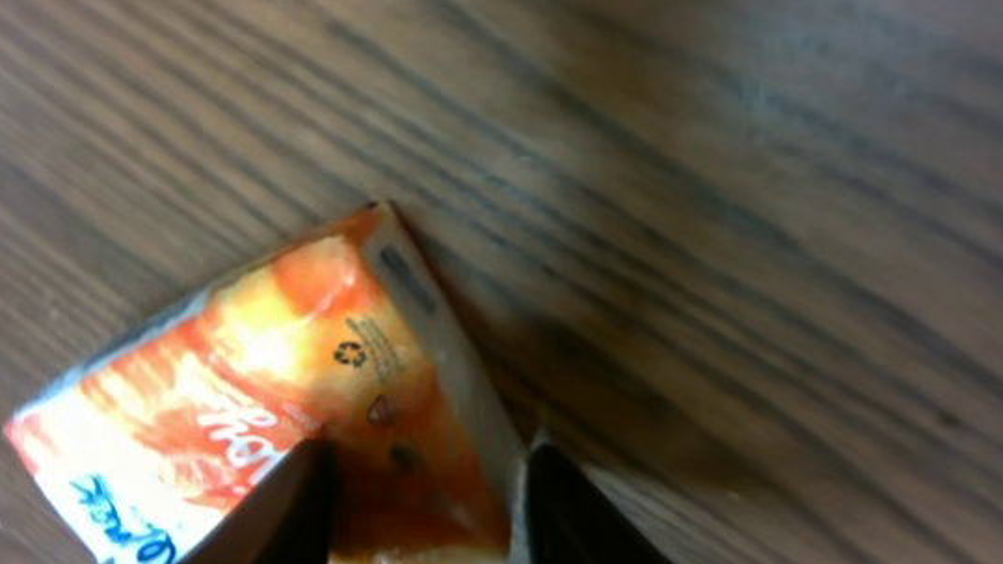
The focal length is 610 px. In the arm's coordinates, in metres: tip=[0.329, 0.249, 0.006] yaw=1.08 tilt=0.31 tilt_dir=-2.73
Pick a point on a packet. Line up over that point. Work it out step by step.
Packet: at (315, 349)
Where the gripper would land: (434, 472)
Error right in the image ≈ -0.014 m
Error up in the image ≈ 0.023 m
Image right, in the arm's axes = (cos(yaw), sin(yaw)) = (cos(1.08), sin(1.08)) = (0.471, 0.882)
Image up, in the arm's axes = (-sin(yaw), cos(yaw)) = (-0.882, 0.471)
Move = error right × image right + error up × image up = -0.014 × (0.471, 0.882) + 0.023 × (-0.882, 0.471) = (-0.027, -0.002) m
Target = tip + move = (0.329, 0.249) + (-0.027, -0.002) = (0.302, 0.247) m
Length of the move = √((-0.027)² + (-0.002)²) = 0.027 m
Lined up before moving (within 0.02 m)? 0.027 ≥ 0.02, so no
